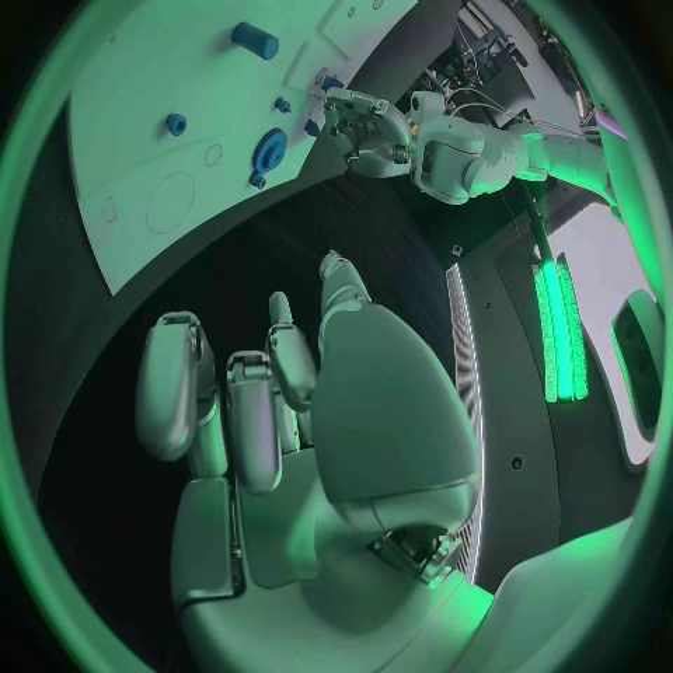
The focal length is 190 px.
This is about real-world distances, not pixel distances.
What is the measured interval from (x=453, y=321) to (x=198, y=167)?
87.83 inches

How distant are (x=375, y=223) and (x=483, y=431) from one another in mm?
1459

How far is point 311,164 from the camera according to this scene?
0.424 meters

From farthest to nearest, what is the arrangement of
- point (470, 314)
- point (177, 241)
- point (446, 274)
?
1. point (446, 274)
2. point (470, 314)
3. point (177, 241)

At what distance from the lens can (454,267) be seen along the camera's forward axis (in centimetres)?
219.2

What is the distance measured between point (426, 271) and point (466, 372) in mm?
891

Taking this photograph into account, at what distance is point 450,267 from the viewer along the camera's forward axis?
2.285m

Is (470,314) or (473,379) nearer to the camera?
(473,379)

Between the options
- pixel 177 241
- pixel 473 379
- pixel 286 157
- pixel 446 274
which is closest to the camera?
pixel 177 241

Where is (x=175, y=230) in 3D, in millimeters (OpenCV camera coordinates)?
(-198, -108, 178)

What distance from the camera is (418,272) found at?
1567 millimetres

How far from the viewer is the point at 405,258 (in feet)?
4.822

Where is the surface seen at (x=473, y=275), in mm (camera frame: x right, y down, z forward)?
(1653, -568, 1803)

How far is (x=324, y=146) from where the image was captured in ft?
1.295

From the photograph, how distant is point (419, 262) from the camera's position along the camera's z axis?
1696 millimetres

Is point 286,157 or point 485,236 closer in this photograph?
point 286,157

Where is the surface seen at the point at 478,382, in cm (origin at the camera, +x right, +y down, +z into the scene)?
(118.6, 29.7, 123.6)

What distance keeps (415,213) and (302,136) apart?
2.383 metres

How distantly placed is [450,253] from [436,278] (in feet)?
1.950

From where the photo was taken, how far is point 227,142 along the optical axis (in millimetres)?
156

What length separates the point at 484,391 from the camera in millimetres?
1153

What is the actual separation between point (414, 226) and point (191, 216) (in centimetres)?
245.9

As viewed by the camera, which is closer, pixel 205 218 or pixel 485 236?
pixel 205 218
